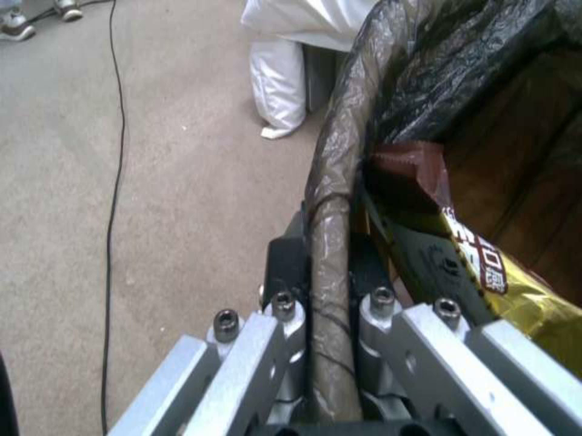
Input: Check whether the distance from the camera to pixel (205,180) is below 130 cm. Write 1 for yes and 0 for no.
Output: 1
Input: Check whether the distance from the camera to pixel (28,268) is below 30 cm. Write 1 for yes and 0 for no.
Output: 0
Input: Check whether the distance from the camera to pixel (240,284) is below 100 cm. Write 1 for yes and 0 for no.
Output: 1
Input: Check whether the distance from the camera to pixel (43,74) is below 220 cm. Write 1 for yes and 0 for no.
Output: 1
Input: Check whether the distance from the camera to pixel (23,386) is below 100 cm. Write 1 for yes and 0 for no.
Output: 1
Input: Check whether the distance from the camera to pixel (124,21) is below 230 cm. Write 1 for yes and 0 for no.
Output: 1
